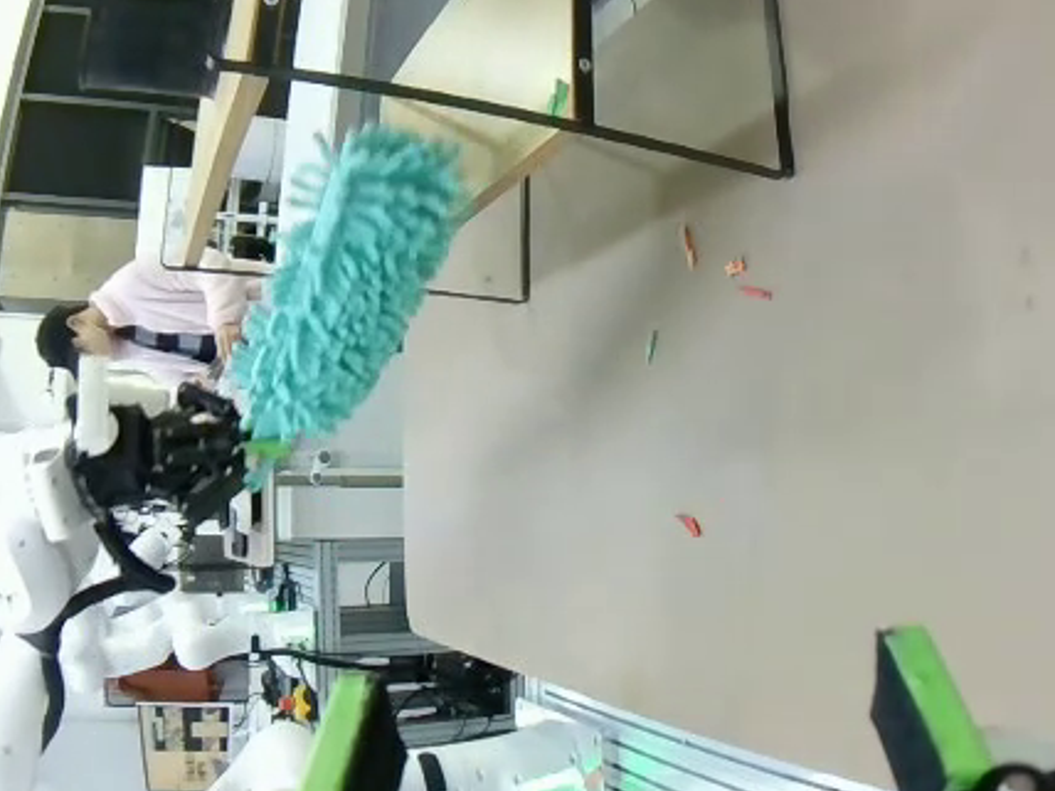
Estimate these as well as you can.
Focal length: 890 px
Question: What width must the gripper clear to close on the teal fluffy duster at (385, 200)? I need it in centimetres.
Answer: It measures about 9.8 cm.

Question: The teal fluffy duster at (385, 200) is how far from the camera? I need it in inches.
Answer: Around 20.9 in.

